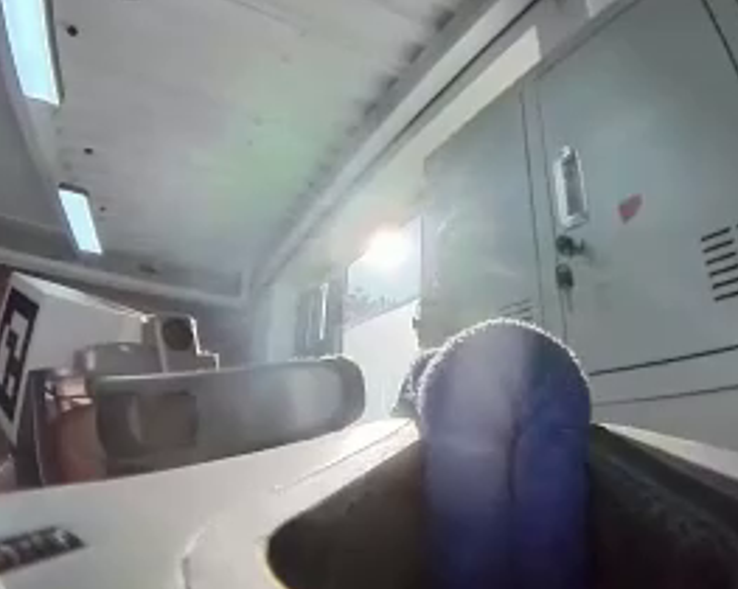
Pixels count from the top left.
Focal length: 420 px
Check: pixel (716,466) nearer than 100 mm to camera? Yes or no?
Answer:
Yes
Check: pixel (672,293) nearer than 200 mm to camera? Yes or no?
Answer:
No
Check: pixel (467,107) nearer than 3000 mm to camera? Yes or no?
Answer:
Yes
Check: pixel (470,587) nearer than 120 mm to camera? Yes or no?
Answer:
Yes
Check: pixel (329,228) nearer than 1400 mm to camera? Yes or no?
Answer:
No
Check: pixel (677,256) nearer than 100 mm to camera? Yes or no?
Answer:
No
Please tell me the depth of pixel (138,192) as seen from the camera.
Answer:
3298 mm
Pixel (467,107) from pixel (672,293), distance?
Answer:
1599 mm
